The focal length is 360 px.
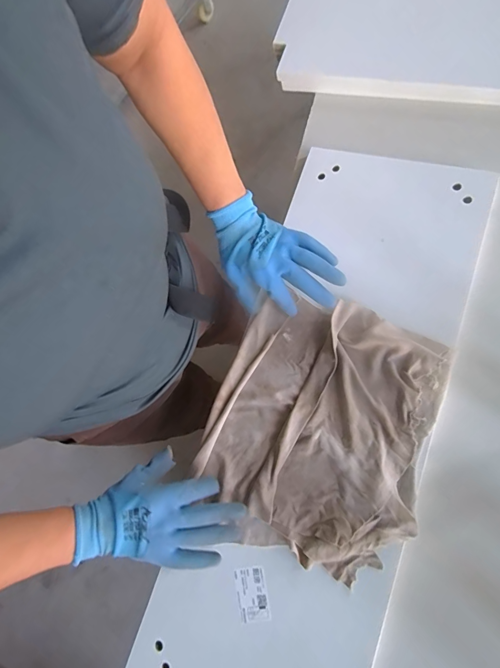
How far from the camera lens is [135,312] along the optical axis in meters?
0.296

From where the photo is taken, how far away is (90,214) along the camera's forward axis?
0.221m

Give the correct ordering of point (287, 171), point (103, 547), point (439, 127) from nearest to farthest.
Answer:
point (103, 547)
point (439, 127)
point (287, 171)

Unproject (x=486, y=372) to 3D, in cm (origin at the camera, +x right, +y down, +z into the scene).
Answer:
(30.7, 5.0, 47.3)

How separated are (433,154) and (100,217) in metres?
0.563

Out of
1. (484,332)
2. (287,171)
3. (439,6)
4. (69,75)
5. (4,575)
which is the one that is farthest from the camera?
(287,171)

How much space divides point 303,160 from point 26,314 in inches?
20.85

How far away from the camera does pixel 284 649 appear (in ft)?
1.468

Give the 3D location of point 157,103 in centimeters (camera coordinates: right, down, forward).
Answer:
(-9.6, -23.8, 37.8)

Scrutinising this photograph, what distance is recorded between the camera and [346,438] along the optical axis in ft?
1.532

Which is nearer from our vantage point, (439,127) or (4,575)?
(4,575)

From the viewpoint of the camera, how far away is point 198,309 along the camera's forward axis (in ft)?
1.436

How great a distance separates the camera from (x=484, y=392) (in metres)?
0.469

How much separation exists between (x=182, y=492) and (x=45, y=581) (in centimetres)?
145.9

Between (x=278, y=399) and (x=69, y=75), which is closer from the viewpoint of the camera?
(x=69, y=75)

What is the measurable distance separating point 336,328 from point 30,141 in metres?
0.395

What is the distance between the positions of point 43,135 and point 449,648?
63.2 centimetres

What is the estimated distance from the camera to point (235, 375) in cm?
52.1

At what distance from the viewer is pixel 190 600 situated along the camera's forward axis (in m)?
0.475

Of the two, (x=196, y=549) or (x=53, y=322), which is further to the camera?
(x=196, y=549)

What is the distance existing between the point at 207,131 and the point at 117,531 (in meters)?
0.470

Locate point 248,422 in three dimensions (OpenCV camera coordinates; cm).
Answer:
(-0.2, 12.2, 50.5)

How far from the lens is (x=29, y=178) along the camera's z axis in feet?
0.614
